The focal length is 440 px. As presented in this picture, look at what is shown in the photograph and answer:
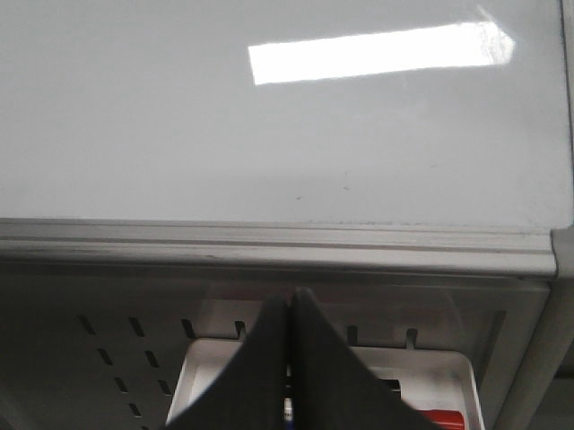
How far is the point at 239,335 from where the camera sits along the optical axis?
34.5 cm

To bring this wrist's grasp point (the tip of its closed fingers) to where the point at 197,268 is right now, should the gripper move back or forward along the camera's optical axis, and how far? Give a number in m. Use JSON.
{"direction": "forward", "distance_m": 0.089}

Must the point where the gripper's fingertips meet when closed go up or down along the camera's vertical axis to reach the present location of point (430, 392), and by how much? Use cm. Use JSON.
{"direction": "down", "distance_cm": 9.8}

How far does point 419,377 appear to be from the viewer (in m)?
0.32

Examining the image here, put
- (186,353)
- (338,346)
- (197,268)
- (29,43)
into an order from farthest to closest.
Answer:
(186,353) → (29,43) → (197,268) → (338,346)

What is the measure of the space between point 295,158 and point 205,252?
2.52 inches

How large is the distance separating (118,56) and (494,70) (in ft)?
0.63

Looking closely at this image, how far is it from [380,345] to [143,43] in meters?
0.26

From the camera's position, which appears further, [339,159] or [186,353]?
[186,353]

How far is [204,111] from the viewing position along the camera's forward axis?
0.738 ft

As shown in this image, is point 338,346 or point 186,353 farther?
point 186,353

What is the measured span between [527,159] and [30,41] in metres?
0.26

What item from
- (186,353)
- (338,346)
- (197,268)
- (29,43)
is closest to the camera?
(338,346)

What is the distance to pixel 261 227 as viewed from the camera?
0.22m

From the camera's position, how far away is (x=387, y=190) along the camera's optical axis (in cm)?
21.6

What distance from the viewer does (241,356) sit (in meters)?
0.08

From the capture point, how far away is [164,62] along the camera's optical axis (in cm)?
22.9

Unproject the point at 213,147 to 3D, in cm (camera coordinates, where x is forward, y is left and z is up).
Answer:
(22.3, 4.0, 3.0)

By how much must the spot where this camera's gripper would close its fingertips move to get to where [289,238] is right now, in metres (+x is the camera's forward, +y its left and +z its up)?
(0.095, 0.001, 0.016)

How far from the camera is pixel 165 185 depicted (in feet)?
0.73

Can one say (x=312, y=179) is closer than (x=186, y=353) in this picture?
Yes

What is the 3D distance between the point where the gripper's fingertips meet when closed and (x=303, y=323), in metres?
0.02

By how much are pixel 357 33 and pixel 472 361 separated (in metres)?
0.25

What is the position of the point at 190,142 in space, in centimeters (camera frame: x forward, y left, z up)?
(22.4, 5.1, 3.2)

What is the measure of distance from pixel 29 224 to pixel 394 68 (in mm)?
198

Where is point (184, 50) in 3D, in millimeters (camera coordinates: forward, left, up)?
(229, 55, 80)

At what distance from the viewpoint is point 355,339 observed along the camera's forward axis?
13.23 inches
